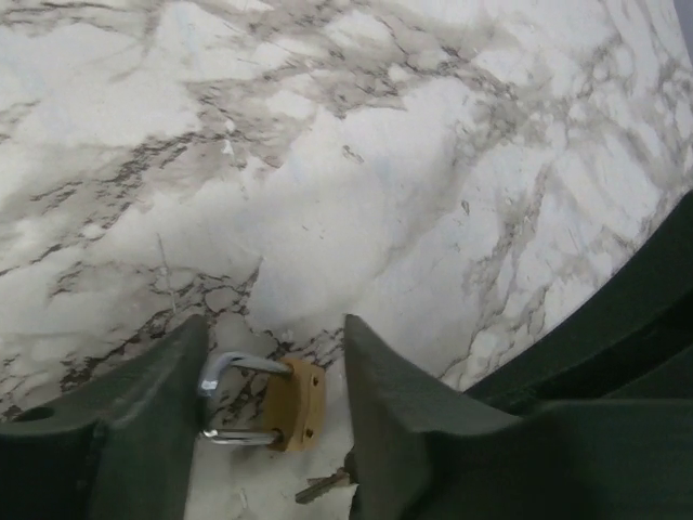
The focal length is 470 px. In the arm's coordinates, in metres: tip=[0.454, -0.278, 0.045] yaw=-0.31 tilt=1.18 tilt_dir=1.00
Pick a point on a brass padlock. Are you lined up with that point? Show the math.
Brass padlock: at (295, 395)
Where the gripper would land if lowered vertically: (238, 331)
Error right in the picture ≈ 0.017 m
Error up in the picture ≈ -0.022 m
Picture right, in the arm's axes = (cos(yaw), sin(yaw)) = (cos(-0.31), sin(-0.31)) = (0.952, -0.305)
Picture up, in the arm's axes = (-sin(yaw), cos(yaw)) = (0.305, 0.952)
Move = error right × picture right + error up × picture up = 0.017 × (0.952, -0.305) + (-0.022) × (0.305, 0.952) = (0.009, -0.026) m
New position = tip + move = (0.454, -0.278) + (0.009, -0.026) = (0.463, -0.304) m
Distance to move = √(0.009² + (-0.026)²) = 0.028 m
Lined up (within 0.02 m)? 0.028 ≥ 0.02, so no
